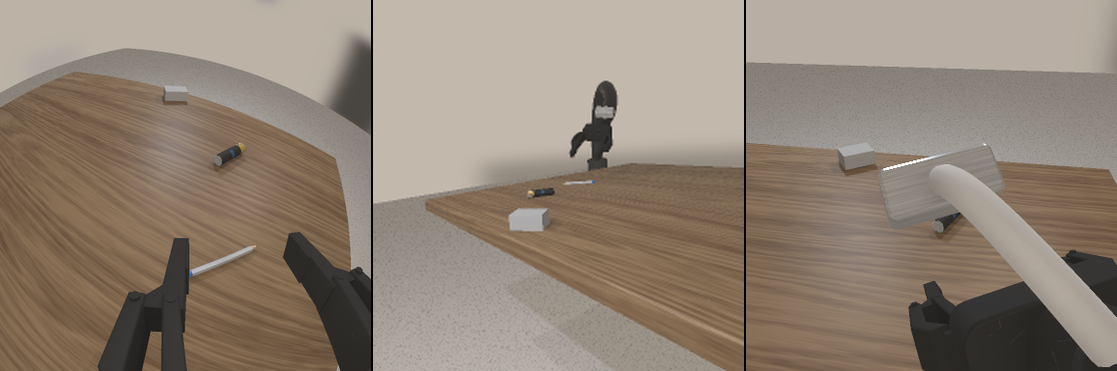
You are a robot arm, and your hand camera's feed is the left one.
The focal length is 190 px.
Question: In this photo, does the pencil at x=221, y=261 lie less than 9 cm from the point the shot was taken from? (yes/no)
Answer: no

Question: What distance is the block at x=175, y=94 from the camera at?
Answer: 42.7 cm

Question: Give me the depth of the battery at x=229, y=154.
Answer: 29.0 cm

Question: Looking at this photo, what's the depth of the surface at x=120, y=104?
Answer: 40.2 cm

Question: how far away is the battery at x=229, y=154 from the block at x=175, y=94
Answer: 23.8 cm

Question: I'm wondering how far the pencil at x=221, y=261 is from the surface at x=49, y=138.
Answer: 35.9 cm

